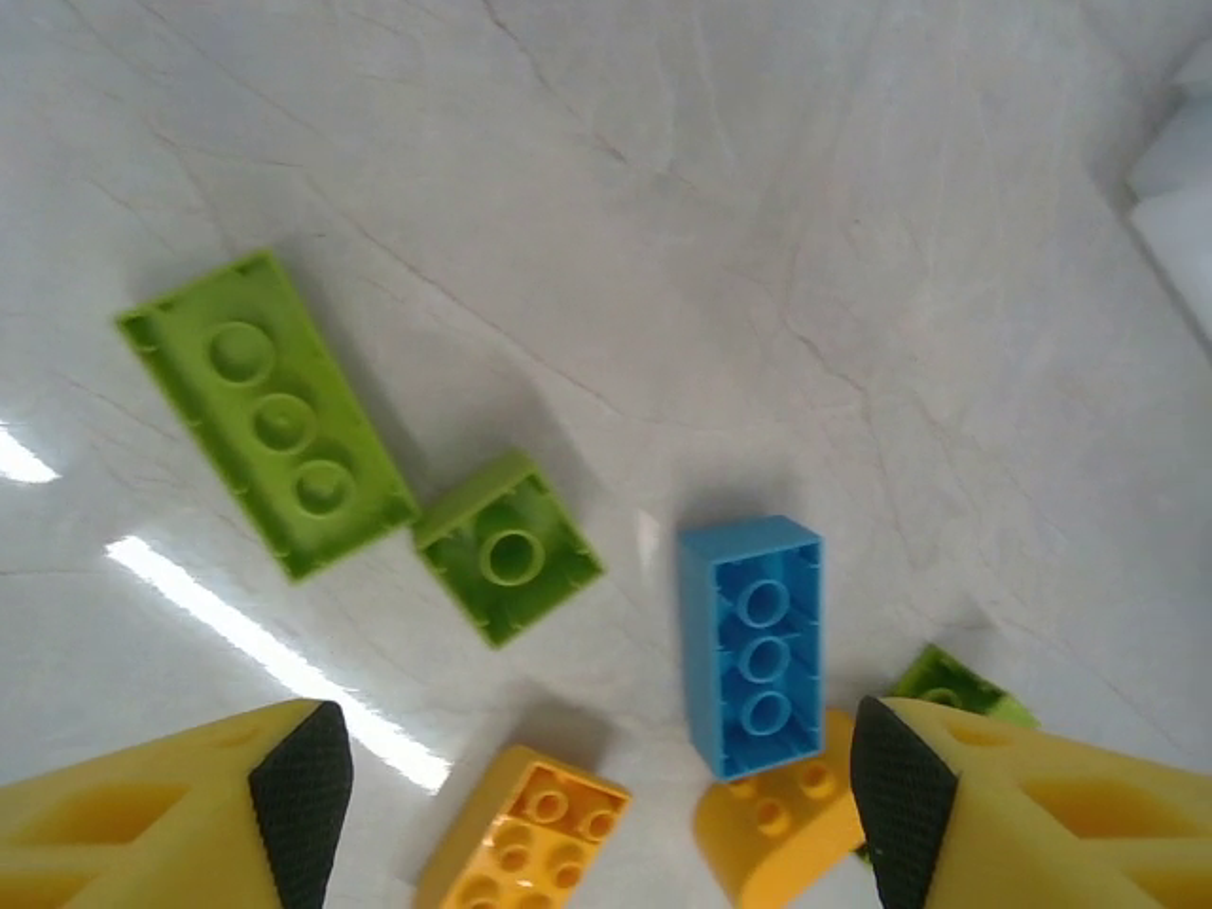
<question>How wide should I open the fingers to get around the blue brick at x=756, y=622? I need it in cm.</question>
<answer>3.7</answer>
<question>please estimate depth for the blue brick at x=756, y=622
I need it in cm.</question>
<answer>18.6</answer>
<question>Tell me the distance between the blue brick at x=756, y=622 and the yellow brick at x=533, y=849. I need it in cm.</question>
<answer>7.9</answer>
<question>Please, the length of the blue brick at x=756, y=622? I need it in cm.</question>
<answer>6.7</answer>
